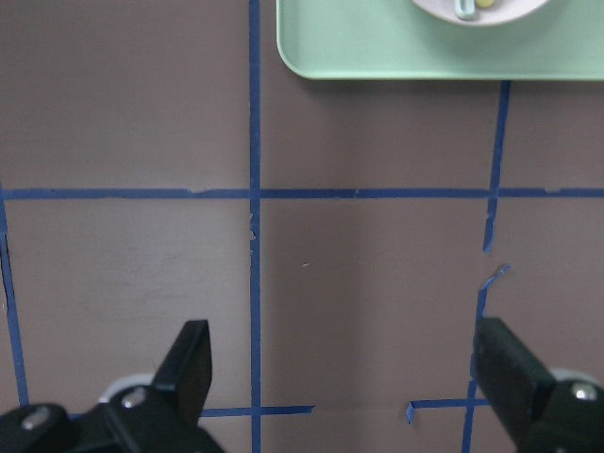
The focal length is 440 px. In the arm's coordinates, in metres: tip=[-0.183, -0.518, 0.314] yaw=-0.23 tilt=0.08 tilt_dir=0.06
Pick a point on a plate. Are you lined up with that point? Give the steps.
Plate: pixel (495, 18)
Going straight down, the gripper lands at: (306, 212)
Gap right in the image ≈ 0.170 m
Gap up in the image ≈ 0.172 m
Image right, in the arm's axes = (cos(yaw), sin(yaw)) = (cos(-0.23), sin(-0.23)) = (0.974, -0.228)
Image up, in the arm's axes = (-sin(yaw), cos(yaw)) = (0.228, 0.974)
Move = gap right * image right + gap up * image up = 0.170 * (0.974, -0.228) + 0.172 * (0.228, 0.974) = (0.205, 0.129) m
Target = tip + move = (-0.183, -0.518) + (0.205, 0.129) = (0.022, -0.389) m
Distance to move = sqrt(0.205^2 + 0.129^2) = 0.242 m
Lined up (within 0.02 m)? 0.242 >= 0.02, so no
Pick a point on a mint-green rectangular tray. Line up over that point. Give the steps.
Mint-green rectangular tray: pixel (327, 38)
Going straight down, the gripper lands at: (306, 212)
Gap right in the image ≈ 0.023 m
Gap up in the image ≈ 0.161 m
Image right, in the arm's axes = (cos(yaw), sin(yaw)) = (cos(-0.23), sin(-0.23)) = (0.974, -0.228)
Image up, in the arm's axes = (-sin(yaw), cos(yaw)) = (0.228, 0.974)
Move = gap right * image right + gap up * image up = 0.023 * (0.974, -0.228) + 0.161 * (0.228, 0.974) = (0.059, 0.152) m
Target = tip + move = (-0.183, -0.518) + (0.059, 0.152) = (-0.124, -0.366) m
Distance to move = sqrt(0.059^2 + 0.152^2) = 0.163 m
Lined up already (within 0.02 m)? 0.163 >= 0.02, so no
